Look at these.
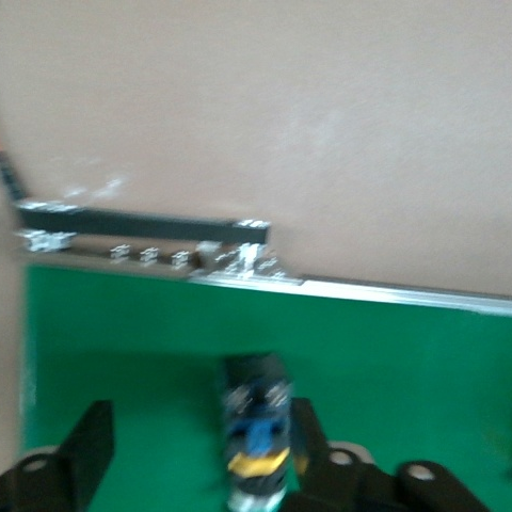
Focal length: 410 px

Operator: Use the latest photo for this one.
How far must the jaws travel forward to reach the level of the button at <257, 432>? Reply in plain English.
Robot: Around 25 mm to go.
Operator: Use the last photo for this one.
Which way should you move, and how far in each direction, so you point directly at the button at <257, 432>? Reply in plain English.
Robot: Translate 24 mm to the right and 20 mm down.
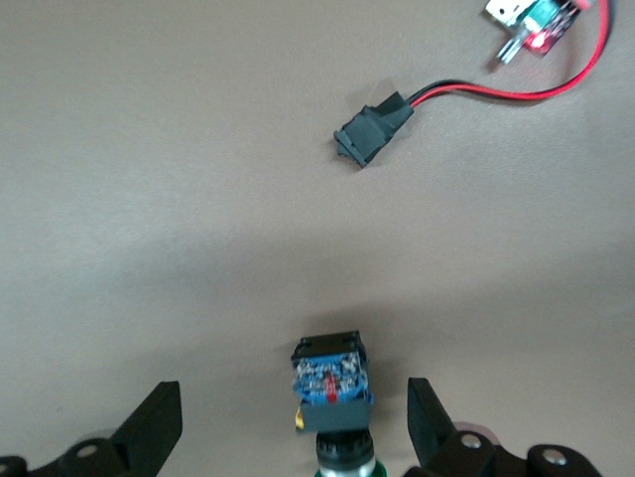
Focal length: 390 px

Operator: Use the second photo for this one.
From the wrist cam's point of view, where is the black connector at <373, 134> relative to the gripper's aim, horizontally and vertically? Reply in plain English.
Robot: 35 mm to the right and 110 mm up to line up with the black connector at <373, 134>.
